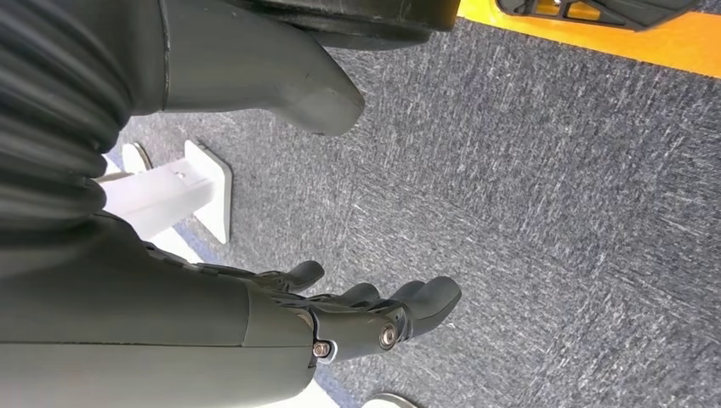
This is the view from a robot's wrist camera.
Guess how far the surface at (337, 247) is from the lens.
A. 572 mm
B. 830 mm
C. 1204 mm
B. 830 mm

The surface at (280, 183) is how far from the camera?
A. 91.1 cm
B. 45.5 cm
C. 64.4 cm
A. 91.1 cm

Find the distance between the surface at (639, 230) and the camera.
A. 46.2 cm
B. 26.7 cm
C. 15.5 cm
A. 46.2 cm

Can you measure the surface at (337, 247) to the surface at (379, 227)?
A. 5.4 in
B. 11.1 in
A. 5.4 in

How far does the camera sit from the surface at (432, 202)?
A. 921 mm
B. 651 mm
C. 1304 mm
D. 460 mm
B. 651 mm

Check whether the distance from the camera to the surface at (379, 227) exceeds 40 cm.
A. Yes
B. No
A. Yes

